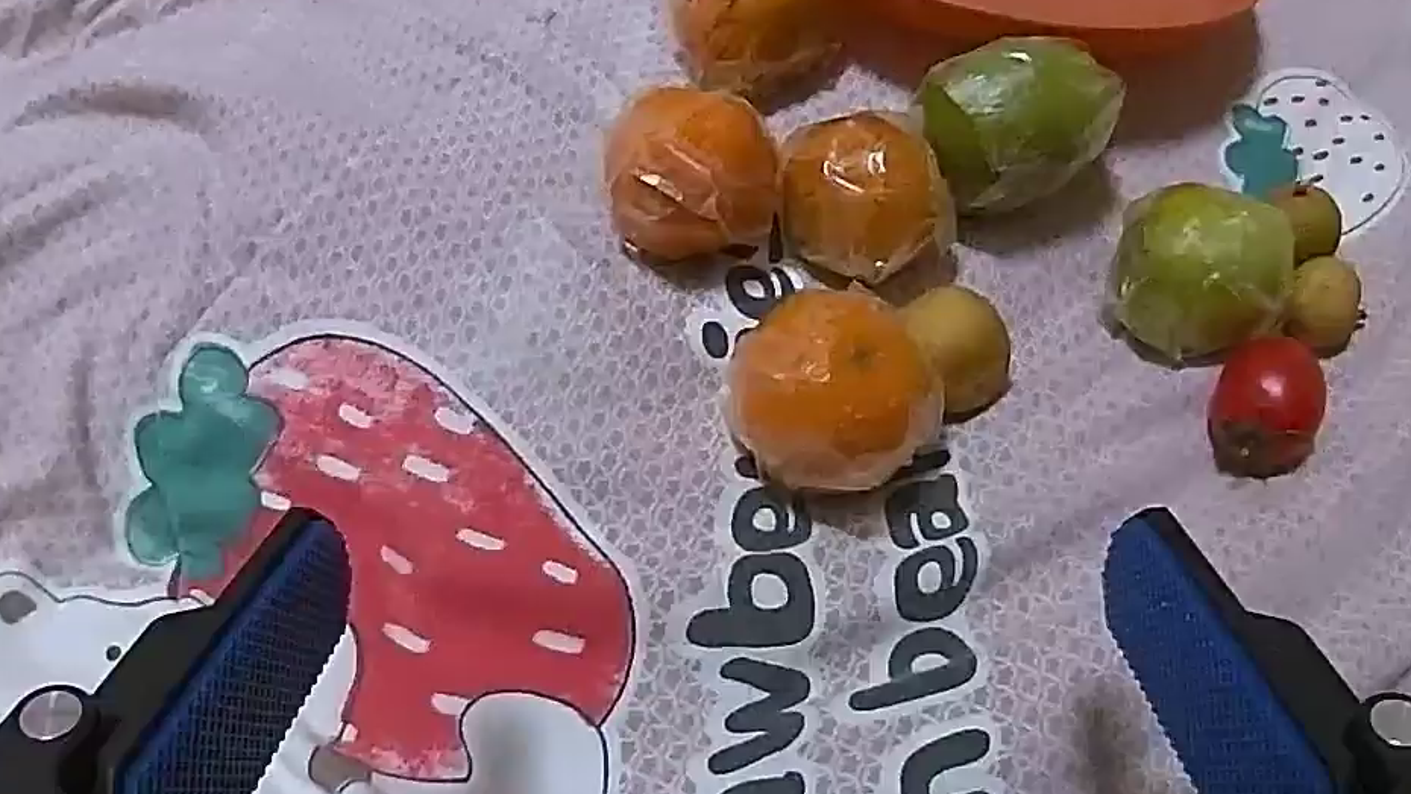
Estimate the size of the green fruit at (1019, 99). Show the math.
Actual size ≈ 3.8 cm
Edges: (997, 42), (1055, 192)
Size in pixels = √((1055 - 997)² + (192 - 42)²) = 161 px
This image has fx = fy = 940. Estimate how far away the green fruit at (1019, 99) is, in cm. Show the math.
Distance = focal length × actual size / size in pixels = 940 × 3.8 / 161 = 22.2 cm
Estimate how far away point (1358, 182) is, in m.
0.23
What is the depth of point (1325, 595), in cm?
16.1
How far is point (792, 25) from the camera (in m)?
0.23
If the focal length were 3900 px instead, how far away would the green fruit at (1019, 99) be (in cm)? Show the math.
Distance = focal length × actual size / size in pixels = 3900 × 3.8 / 161 = 92.0 cm
